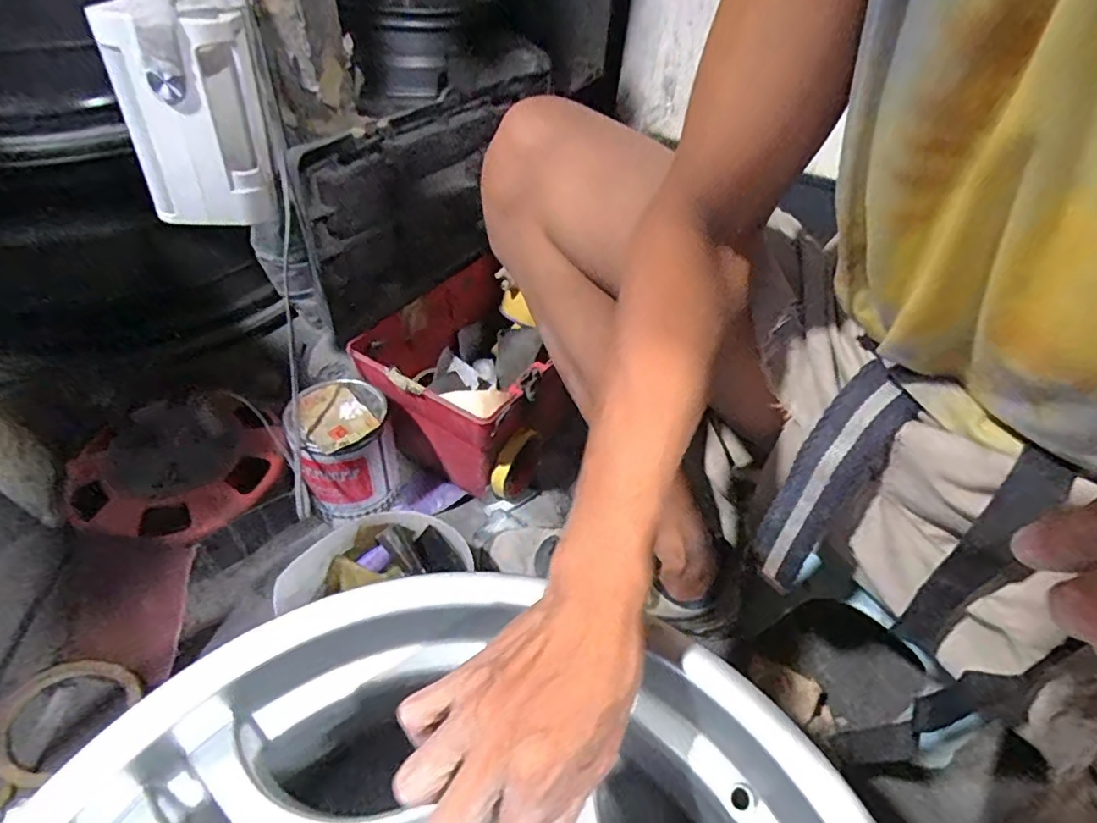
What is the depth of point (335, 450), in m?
0.572
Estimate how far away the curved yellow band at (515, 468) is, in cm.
67.3
